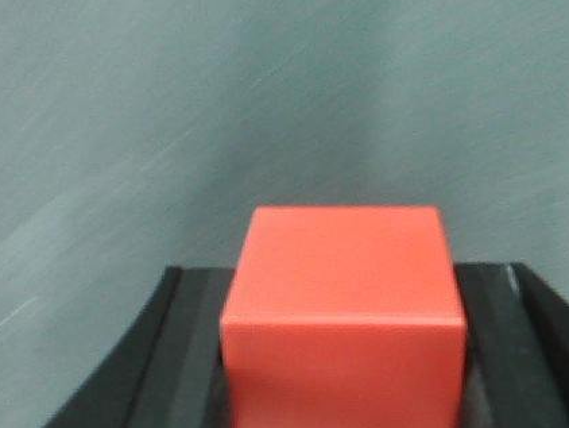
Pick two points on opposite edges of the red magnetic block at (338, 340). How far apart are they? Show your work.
Actual size ≈ 3.2 cm
Edges: (221, 340), (464, 340)
Size in pixels = 464 - 221 = 243 px
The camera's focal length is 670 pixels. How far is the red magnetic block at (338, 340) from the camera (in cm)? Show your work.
Distance from the camera = focal length * actual size / size in pixels = 670 * 3.2 / 243 = 8.8 cm
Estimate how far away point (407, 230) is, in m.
0.107
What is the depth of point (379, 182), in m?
0.235
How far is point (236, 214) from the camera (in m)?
0.234
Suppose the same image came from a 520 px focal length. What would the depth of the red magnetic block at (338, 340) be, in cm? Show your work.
Distance from the camera = focal length * actual size / size in pixels = 520 * 3.2 / 243 = 6.8 cm
